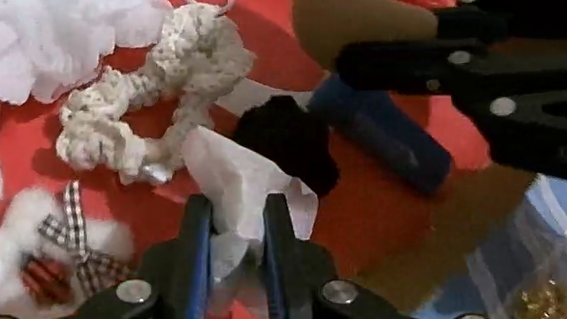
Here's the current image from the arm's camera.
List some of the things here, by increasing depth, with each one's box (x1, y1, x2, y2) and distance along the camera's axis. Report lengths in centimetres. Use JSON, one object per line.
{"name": "cream scrunchie", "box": [56, 2, 254, 184], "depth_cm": 15.2}
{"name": "blue cylinder", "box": [308, 76, 453, 194], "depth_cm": 18.6}

